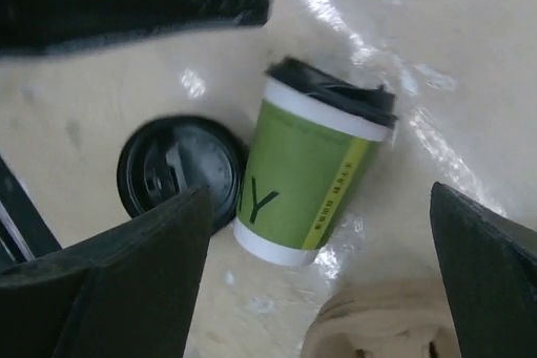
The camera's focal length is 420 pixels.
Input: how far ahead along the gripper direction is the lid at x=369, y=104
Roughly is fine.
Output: 9 cm
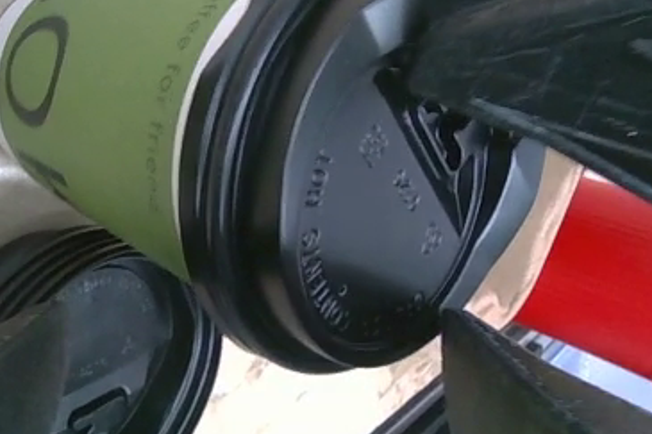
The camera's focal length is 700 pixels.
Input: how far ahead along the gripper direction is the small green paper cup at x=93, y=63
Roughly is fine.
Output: 4 cm
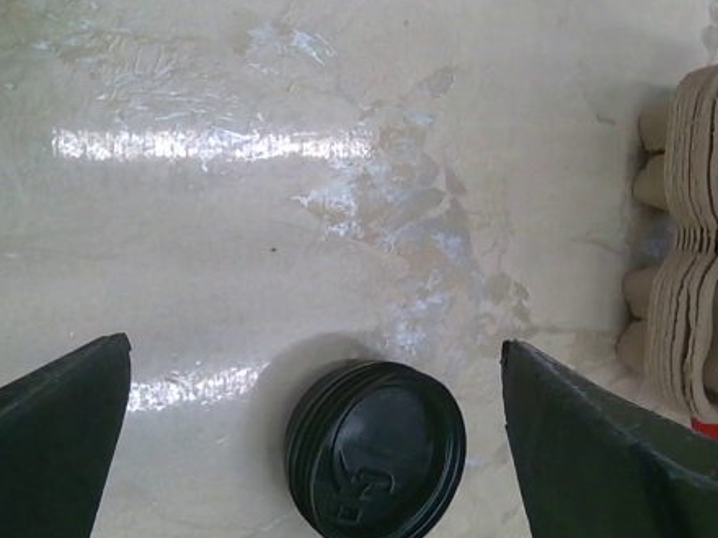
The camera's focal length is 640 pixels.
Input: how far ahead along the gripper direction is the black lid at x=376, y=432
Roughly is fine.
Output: 6 cm
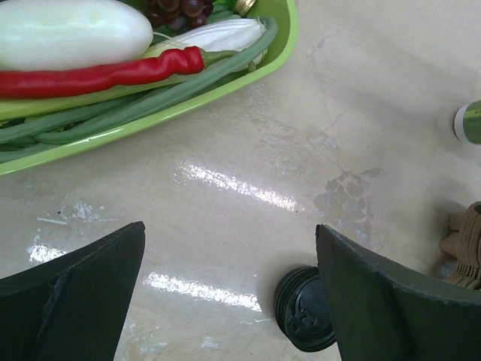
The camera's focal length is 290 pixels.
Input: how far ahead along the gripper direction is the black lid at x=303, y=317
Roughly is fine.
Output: 3 cm
